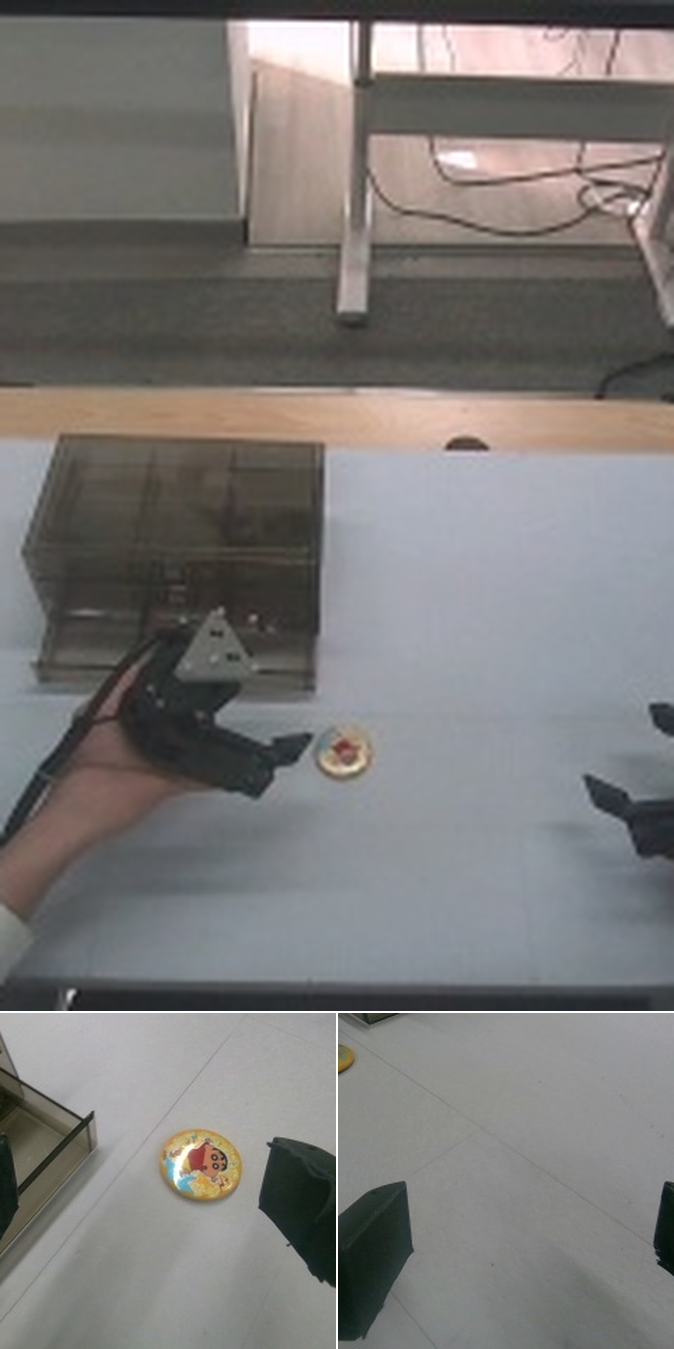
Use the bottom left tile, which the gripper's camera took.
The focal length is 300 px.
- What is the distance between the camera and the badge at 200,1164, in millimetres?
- about 167 mm
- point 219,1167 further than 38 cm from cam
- no
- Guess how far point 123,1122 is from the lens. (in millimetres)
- about 179 mm
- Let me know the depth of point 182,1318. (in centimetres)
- about 13.8 cm
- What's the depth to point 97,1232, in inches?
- about 5.9 in
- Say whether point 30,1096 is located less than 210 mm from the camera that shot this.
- yes
